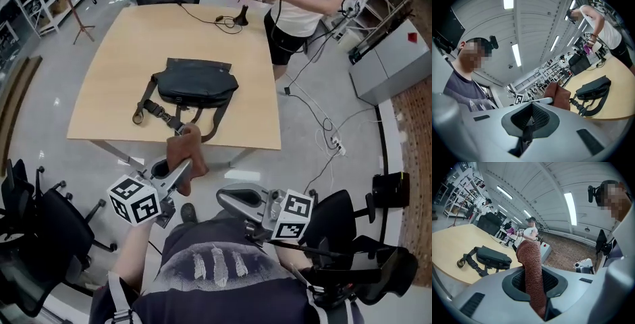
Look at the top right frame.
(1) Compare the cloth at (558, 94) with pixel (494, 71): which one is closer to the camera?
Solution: the cloth at (558, 94)
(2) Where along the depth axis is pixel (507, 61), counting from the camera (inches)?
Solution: 81.1 inches
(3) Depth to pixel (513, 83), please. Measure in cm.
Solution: 408.9 centimeters
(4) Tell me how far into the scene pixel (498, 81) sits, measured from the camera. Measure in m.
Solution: 2.867 meters
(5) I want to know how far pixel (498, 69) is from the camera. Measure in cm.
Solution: 209.0 centimeters
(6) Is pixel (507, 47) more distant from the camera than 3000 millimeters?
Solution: no
